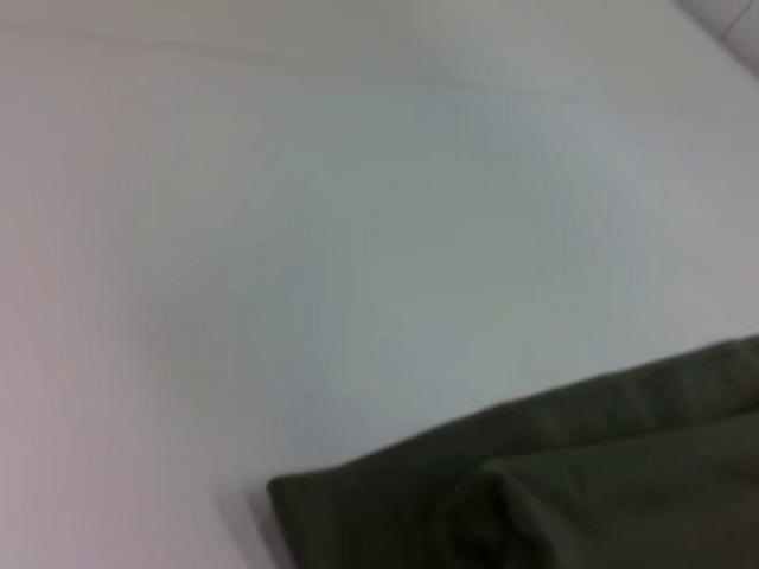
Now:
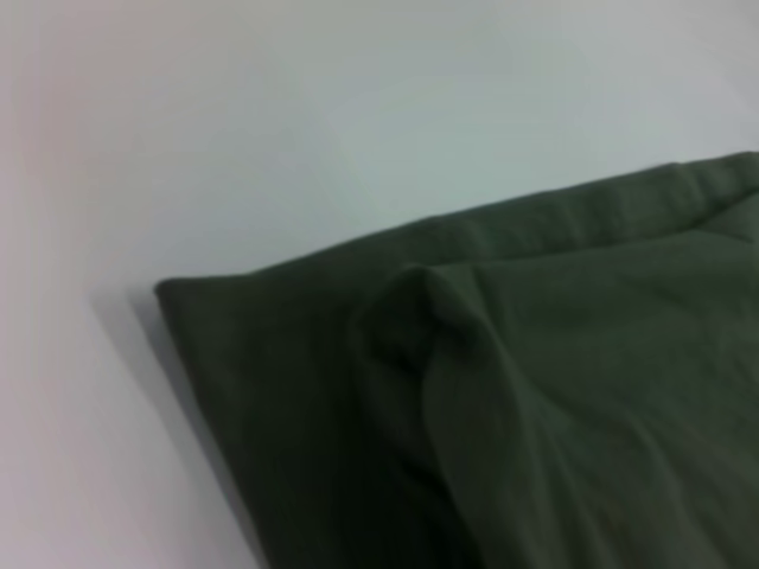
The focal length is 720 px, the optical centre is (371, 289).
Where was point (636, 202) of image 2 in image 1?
[698, 380]
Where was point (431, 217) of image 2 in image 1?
[503, 403]
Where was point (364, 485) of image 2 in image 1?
out of view
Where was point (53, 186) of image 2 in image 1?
[182, 390]
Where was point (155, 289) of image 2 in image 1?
[267, 486]
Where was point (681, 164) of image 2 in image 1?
[738, 340]
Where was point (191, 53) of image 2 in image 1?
[291, 265]
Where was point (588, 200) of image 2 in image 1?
[651, 381]
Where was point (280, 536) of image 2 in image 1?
out of view
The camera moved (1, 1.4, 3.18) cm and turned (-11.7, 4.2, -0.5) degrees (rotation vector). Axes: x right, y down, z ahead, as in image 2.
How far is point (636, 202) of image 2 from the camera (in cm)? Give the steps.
In image 1: (698, 380)
Lens distortion: small
Corrected for the turn = (698, 380) rotated by (11.7, -4.2, 0.5) degrees = (635, 234)
Parallax in y = 234 - 202 = 32 px
Pixels from centre = 234 - 289 = -55 px
Depth = (focal length * move down - pixels from centre * move ahead) / parallax = (720 * 1.4 - (-55) * 3.18) / 32 = (1008 - (-174.9)) / 32 = 1182.9 / 32 = 37.0 cm
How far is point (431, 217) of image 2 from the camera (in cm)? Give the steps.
In image 1: (503, 403)
Lens distortion: small
Corrected for the turn = (503, 403) rotated by (11.7, -4.2, 0.5) degrees = (447, 255)
Parallax in y = 255 - 217 = 38 px
Pixels from centre = 255 - 289 = -34 px
Depth = (focal length * move down - pixels from centre * move ahead) / parallax = (720 * 1.4 - (-34) * 3.18) / 38 = (1008 - (-108.12)) / 38 = 1116.12 / 38 = 29.4 cm
